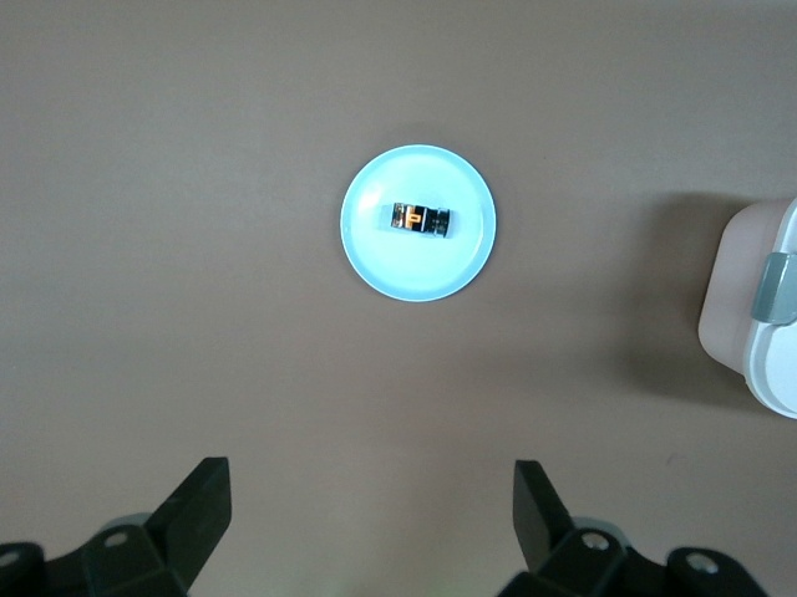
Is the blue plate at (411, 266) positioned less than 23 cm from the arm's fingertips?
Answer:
No.
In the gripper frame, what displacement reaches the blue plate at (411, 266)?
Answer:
2.1 cm right, 7.0 cm up, 44.1 cm forward.
